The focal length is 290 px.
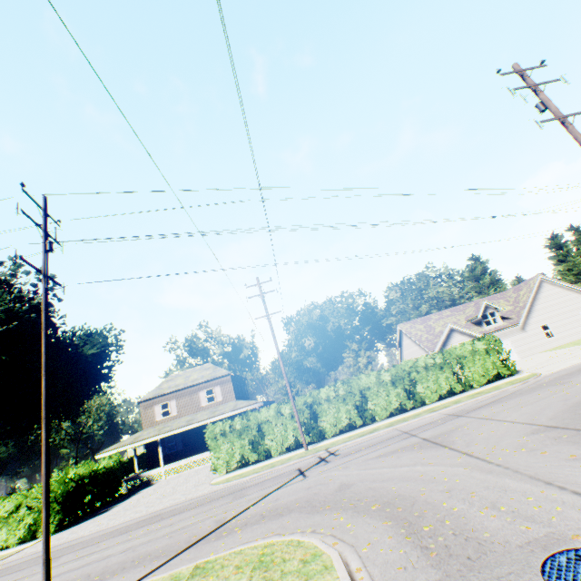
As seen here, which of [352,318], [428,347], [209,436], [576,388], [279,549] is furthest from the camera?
[352,318]

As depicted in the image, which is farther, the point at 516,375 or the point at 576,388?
the point at 516,375

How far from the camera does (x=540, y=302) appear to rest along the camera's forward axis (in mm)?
32594

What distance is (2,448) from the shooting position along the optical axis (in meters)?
73.6

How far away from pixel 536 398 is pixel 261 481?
510 inches

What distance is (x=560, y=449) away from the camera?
7152 millimetres

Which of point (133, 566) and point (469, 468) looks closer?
point (469, 468)

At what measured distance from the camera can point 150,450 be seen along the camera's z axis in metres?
30.5

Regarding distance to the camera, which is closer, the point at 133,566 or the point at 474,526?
the point at 474,526

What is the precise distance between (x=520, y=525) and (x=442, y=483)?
8.75ft

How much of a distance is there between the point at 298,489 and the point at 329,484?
4.36ft

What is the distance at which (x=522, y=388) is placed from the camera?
52.3 ft

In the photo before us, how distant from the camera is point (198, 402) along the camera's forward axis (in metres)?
32.0

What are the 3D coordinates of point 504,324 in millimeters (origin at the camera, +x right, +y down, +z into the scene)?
(23504, 3743, 31938)

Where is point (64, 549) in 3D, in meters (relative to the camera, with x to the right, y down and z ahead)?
(-10.36, 11.85, 13.28)

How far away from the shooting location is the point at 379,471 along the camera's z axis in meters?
9.88

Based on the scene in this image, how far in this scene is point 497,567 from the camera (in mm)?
4184

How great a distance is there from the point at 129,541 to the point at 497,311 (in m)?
37.3

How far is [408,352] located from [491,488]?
3278 centimetres

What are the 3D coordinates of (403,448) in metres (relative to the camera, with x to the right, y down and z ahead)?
(4.54, 6.36, 11.67)

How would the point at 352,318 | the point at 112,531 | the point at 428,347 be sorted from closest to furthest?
1. the point at 112,531
2. the point at 428,347
3. the point at 352,318

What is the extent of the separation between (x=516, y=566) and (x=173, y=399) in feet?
109

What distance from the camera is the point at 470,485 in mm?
6848
